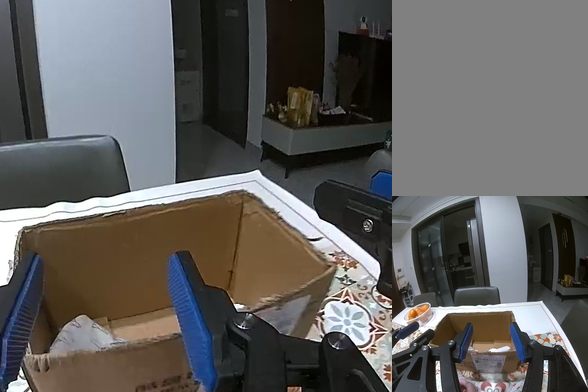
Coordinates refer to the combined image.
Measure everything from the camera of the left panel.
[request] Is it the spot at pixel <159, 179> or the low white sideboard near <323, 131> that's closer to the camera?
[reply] the spot at pixel <159, 179>
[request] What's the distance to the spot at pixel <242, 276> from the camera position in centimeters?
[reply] 37.1 cm
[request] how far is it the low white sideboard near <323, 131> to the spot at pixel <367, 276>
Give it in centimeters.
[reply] 215.8 cm
